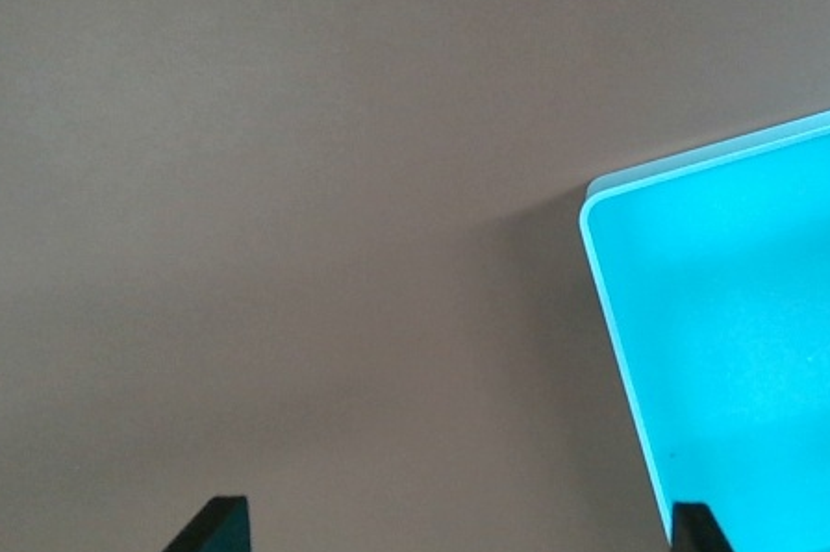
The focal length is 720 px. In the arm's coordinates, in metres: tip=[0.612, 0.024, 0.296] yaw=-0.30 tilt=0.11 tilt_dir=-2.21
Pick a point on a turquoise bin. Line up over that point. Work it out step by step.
Turquoise bin: at (808, 363)
Going straight down, the gripper lands at: (509, 247)
Error right in the picture ≈ 0.195 m
Error up in the picture ≈ -0.080 m
Picture right, in the arm's axes = (cos(yaw), sin(yaw)) = (cos(-0.30), sin(-0.30)) = (0.955, -0.296)
Picture up, in the arm's axes = (-sin(yaw), cos(yaw)) = (0.296, 0.955)
Move = error right * picture right + error up * picture up = 0.195 * (0.955, -0.296) + (-0.080) * (0.296, 0.955) = (0.163, -0.134) m
Goal = tip + move = (0.612, 0.024) + (0.163, -0.134) = (0.775, -0.110) m
Length of the move = sqrt(0.163^2 + (-0.134)^2) = 0.211 m
Already lined up (within 0.02 m)? 0.211 >= 0.02, so no
